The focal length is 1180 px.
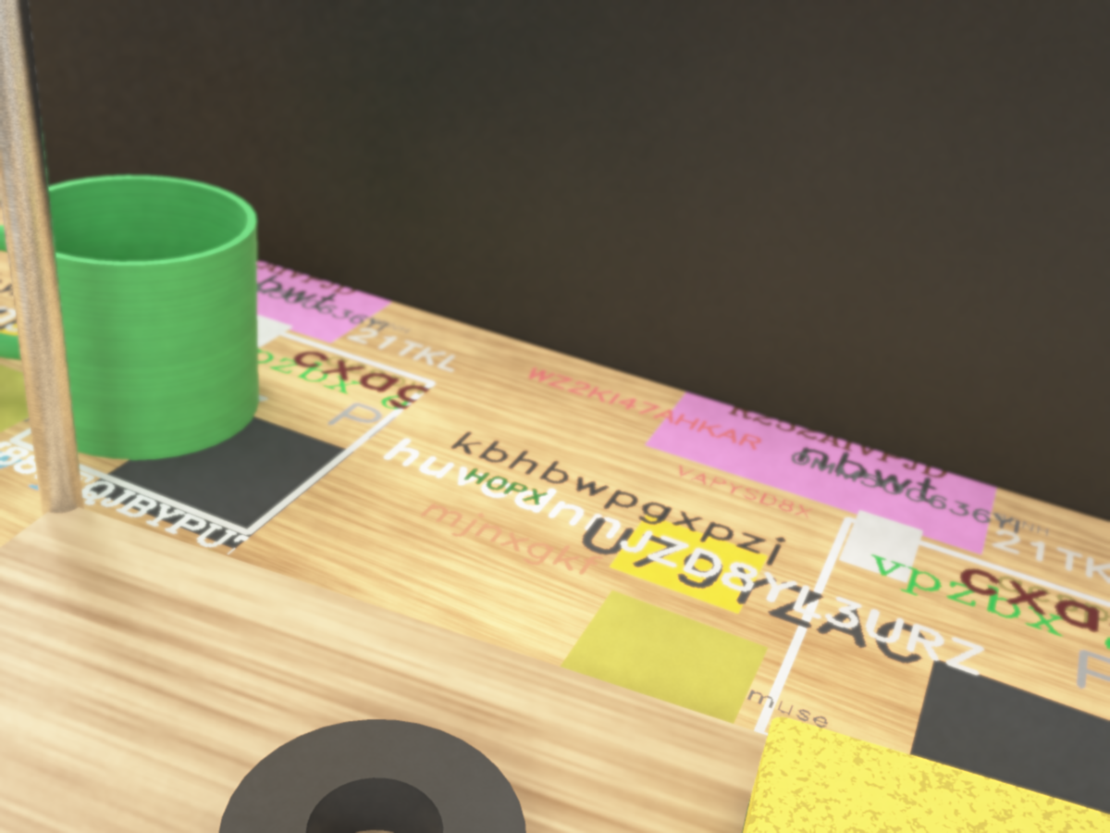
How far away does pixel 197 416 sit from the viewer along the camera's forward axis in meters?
0.45

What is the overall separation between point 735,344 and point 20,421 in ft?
0.97

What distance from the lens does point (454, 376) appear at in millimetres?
531

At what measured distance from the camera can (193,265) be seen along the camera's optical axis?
0.42 metres

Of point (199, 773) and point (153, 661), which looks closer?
point (199, 773)

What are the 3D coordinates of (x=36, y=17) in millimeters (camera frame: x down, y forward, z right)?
(-204, 606, -266)

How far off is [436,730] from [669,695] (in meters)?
0.09

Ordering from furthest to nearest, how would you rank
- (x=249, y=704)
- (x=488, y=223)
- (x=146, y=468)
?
(x=488, y=223) > (x=146, y=468) > (x=249, y=704)

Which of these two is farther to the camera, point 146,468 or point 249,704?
point 146,468

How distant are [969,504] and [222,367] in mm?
304

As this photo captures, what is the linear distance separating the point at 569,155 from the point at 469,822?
0.32 m

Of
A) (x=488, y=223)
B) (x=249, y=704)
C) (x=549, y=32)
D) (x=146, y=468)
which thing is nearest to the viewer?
(x=249, y=704)

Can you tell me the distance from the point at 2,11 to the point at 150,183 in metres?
0.17

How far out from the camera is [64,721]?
320mm

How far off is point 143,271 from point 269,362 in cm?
11.7

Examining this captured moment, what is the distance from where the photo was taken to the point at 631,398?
0.53 meters

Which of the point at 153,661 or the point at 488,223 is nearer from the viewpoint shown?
the point at 153,661

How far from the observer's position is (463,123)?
1.741ft

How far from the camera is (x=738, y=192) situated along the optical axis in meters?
0.49

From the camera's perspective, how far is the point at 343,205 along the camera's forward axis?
22.71 inches

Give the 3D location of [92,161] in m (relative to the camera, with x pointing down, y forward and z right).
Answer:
(-0.136, 0.632, -0.247)

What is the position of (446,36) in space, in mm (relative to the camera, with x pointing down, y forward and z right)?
(-166, 516, -47)

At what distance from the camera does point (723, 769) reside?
1.089 ft
